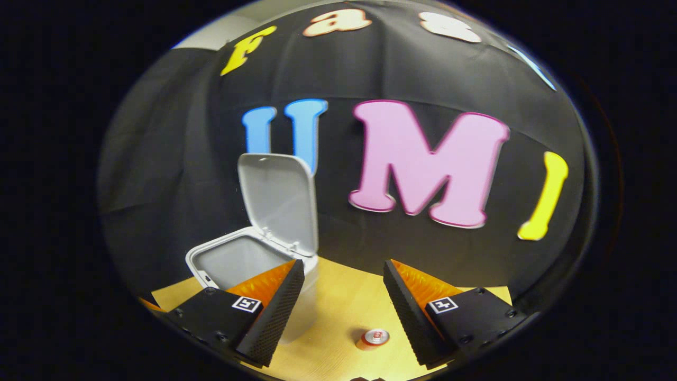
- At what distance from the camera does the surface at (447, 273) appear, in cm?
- 43.6 centimetres.
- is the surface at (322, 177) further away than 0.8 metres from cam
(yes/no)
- No.
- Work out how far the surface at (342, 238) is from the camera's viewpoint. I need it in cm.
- 55.3 centimetres.
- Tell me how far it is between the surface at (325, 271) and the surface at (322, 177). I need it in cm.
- 46.7 centimetres.
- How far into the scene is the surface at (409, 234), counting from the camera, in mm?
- 443 millimetres.
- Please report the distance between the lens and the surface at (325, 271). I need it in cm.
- 66.3 centimetres.
